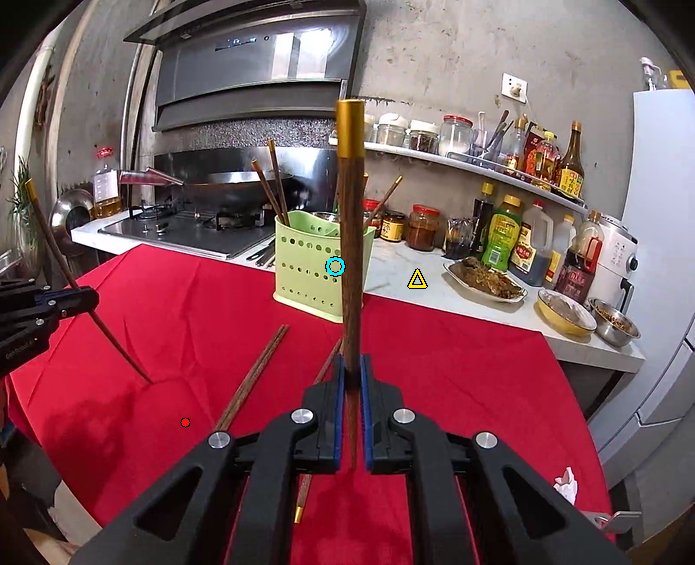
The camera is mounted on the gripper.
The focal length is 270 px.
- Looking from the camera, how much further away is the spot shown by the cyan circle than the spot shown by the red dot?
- About 153 millimetres
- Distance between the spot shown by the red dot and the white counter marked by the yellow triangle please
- About 523 millimetres
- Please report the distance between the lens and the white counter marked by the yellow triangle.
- About 592 millimetres
